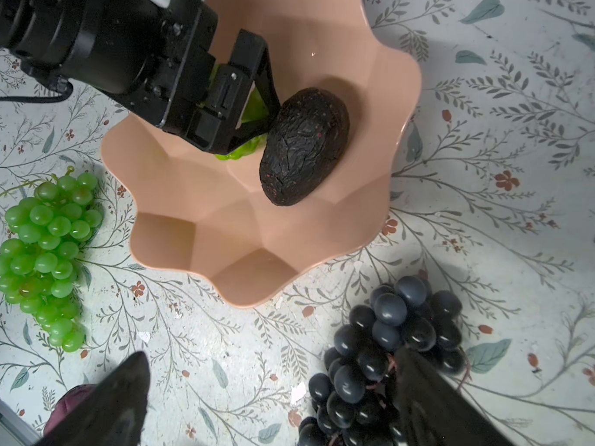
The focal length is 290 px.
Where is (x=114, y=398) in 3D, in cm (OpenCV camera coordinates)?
(-4.8, 4.2, 7.5)

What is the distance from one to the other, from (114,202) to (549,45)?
1.375 ft

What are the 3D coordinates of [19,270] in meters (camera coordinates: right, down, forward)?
(-0.267, 0.042, 0.264)

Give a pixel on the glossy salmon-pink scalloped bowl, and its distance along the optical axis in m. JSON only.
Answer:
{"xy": [234, 242], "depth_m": 0.252}

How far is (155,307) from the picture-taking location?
0.948 ft

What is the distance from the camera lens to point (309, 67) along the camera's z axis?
0.247 metres

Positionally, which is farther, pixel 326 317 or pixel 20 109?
pixel 20 109

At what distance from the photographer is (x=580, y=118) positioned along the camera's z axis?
222 millimetres

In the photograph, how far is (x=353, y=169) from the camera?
227 millimetres

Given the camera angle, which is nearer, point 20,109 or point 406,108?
point 406,108

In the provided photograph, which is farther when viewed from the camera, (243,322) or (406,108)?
(243,322)

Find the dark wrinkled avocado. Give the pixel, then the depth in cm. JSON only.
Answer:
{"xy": [304, 145], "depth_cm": 21.0}

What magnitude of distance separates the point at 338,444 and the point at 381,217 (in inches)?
5.54

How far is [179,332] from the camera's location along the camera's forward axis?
0.280 metres

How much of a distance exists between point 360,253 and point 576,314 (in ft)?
0.469

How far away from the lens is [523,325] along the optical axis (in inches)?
8.67

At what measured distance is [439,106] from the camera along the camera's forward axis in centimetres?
24.5

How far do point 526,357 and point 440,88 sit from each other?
0.195 metres

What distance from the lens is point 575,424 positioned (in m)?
0.209
